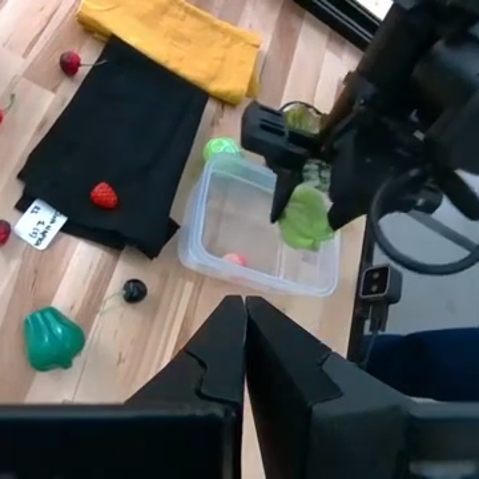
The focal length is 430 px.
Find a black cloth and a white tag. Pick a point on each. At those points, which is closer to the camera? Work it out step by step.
Black cloth: at (119, 140), depth ≈ 48.5 cm
White tag: at (39, 225), depth ≈ 42.5 cm
Depths: 42.5 < 48.5
Closer: white tag
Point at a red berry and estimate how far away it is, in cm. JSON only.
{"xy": [104, 197], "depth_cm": 44.5}
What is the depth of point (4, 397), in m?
0.375
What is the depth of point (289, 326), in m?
0.086
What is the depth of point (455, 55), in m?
0.265
